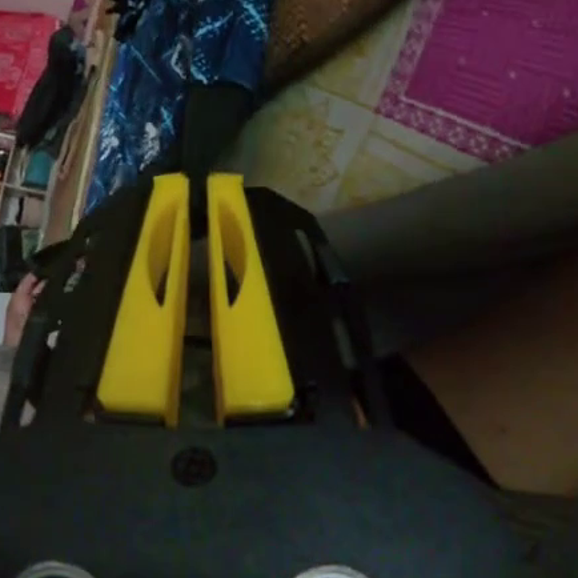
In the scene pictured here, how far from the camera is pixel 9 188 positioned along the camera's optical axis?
250.8 cm

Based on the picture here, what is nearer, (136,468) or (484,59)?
(136,468)

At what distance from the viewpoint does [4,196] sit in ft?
8.23

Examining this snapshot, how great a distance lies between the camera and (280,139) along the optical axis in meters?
0.25

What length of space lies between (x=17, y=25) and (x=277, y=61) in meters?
3.43

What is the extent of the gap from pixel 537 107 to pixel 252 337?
135 mm

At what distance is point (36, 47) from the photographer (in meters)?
2.13

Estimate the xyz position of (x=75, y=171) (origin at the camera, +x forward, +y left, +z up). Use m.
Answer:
(0.920, 0.606, 0.313)

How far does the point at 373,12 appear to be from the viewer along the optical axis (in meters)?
0.17

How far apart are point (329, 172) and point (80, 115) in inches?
40.52

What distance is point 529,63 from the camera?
0.384 ft

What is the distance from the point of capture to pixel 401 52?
0.16 m

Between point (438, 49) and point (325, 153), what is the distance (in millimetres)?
88

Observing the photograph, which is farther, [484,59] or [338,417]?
[484,59]

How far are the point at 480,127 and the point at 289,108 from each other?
0.14m

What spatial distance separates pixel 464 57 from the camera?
138mm

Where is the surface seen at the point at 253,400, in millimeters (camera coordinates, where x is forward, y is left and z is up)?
(68, 6, -20)

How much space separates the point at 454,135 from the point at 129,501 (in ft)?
0.55

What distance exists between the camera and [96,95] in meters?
0.83

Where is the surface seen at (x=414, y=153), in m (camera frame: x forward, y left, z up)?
(0.166, -0.061, 0.059)
